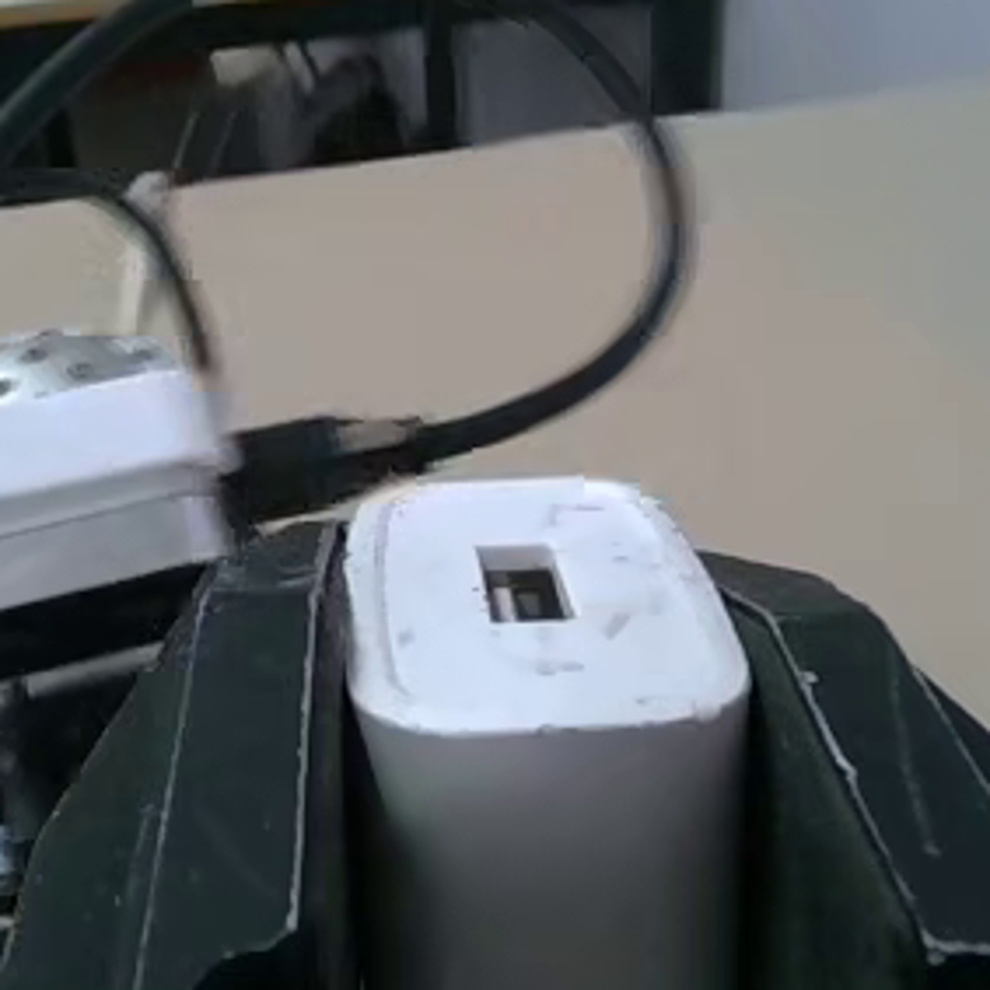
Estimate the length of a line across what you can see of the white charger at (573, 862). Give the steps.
Real size: about 2.0 cm
Opposite edges: (370, 871), (737, 855)
Size in the image = sqrt((737 - 370)^2 + (871 - 855)^2) = 367 px
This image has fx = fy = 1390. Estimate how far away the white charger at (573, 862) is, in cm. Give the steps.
Depth = focal length * real size / size in the image = 1390 * 2.0 / 367 = 7.6 cm
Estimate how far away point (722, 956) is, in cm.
7.7
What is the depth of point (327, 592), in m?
0.081
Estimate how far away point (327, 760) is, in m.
0.066
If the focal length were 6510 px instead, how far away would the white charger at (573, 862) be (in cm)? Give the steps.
Depth = focal length * real size / size in the image = 6510 * 2.0 / 367 = 35.5 cm
